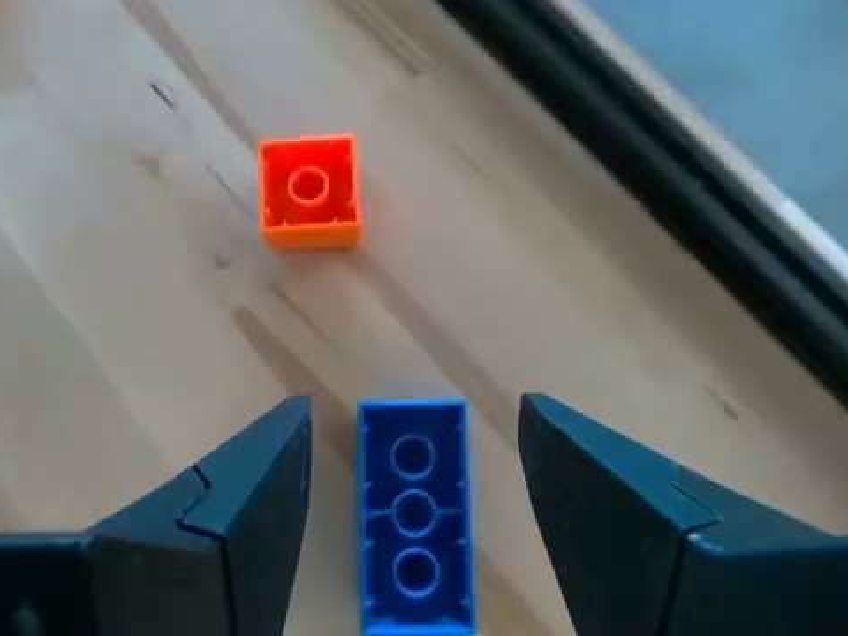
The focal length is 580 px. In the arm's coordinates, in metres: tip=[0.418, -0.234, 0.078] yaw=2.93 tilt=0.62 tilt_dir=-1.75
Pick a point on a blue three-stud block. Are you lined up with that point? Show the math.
Blue three-stud block: at (412, 513)
Spot straight below the gripper: (407, 437)
Offset right in the picture ≈ 0.001 m
Offset up in the picture ≈ -0.021 m
Picture right, in the arm's axes = (cos(yaw), sin(yaw)) = (cos(2.93), sin(2.93)) = (-0.978, 0.210)
Picture up, in the arm's axes = (-sin(yaw), cos(yaw)) = (-0.210, -0.978)
Move = offset right × picture right + offset up × picture up = 0.001 × (-0.978, 0.210) + (-0.021) × (-0.210, -0.978) = (0.003, 0.021) m
New position = tip + move = (0.418, -0.234) + (0.003, 0.021) = (0.421, -0.213) m
Length of the move = √(0.003² + 0.021²) = 0.021 m
Lined up (within 0.02 m)? 0.021 ≥ 0.02, so no
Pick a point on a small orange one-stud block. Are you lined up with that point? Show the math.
Small orange one-stud block: at (306, 188)
Spot straight below the gripper: (407, 437)
Offset right in the picture ≈ -0.032 m
Offset up in the picture ≈ 0.080 m
Picture right, in the arm's axes = (cos(yaw), sin(yaw)) = (cos(2.93), sin(2.93)) = (-0.978, 0.210)
Picture up, in the arm's axes = (-sin(yaw), cos(yaw)) = (-0.210, -0.978)
Move = offset right × picture right + offset up × picture up = -0.032 × (-0.978, 0.210) + 0.080 × (-0.210, -0.978) = (0.014, -0.085) m
New position = tip + move = (0.418, -0.234) + (0.014, -0.085) = (0.432, -0.319) m
Length of the move = √(0.014² + (-0.085)²) = 0.086 m
Lined up (within 0.02 m)? 0.086 ≥ 0.02, so no
